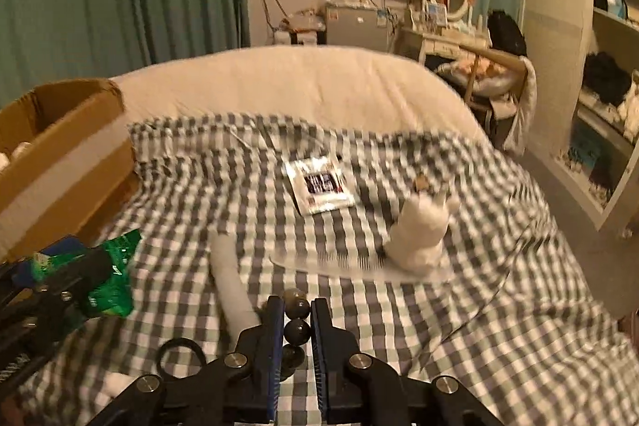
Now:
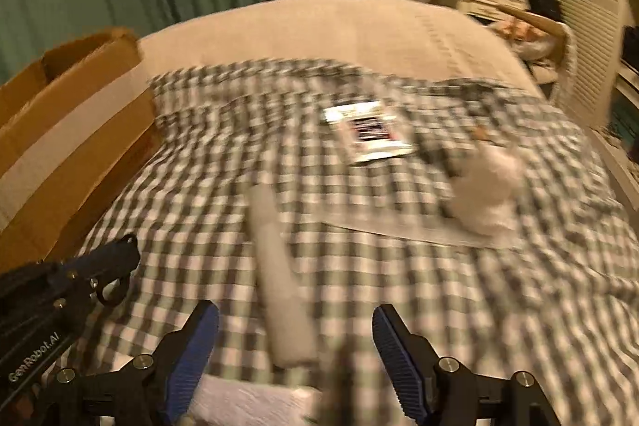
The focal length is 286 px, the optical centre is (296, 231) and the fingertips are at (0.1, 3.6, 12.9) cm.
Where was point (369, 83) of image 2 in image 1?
[324, 140]
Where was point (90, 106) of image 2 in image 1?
[80, 152]
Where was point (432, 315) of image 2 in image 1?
[367, 340]
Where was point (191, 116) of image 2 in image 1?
[166, 165]
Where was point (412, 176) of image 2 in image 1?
[356, 224]
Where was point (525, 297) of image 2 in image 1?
[452, 322]
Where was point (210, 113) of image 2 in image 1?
[183, 163]
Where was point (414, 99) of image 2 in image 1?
[363, 153]
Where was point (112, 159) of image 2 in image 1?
[97, 200]
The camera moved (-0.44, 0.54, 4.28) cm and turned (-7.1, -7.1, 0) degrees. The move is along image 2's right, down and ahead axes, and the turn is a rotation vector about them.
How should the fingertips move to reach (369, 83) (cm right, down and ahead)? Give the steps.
Match in image 1: (324, 140)
Lens distortion: too large to triangulate
Depth ≈ 26.0 cm
Right of the camera ≈ 7.6 cm
Down from the camera ≈ -15.3 cm
Offset = (right, down, depth) - fingertips = (7.6, -15.3, 26.0) - (0.1, 3.6, 12.9) = (7.5, -18.9, 13.1) cm
Between the fingers? no
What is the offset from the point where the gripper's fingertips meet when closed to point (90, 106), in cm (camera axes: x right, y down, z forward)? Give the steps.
Match in image 1: (80, 152)
Lens distortion: significant, but it mostly cancels in the depth
With the camera's turn undone = (80, 152) rotated by (7.1, 7.1, 0) degrees = (124, 121)
Parallax in x = 124 - 90 = 34 px
Pixels from centre = 124 - 296 = -172 px
Depth = (focal length * move right - pixels from centre * move ahead) / parallax = (286 * (-0.44) - (-172) * 4.28) / 34 = (-125.84 - (-736.16)) / 34 = 610.32 / 34 = 18.0 cm
Right of the camera ≈ -17.7 cm
Down from the camera ≈ -10.8 cm
Offset = (right, down, depth) - fingertips = (-17.7, -10.8, 18.0) - (0.1, 3.6, 12.9) = (-17.8, -14.4, 5.1) cm
Between the fingers? no
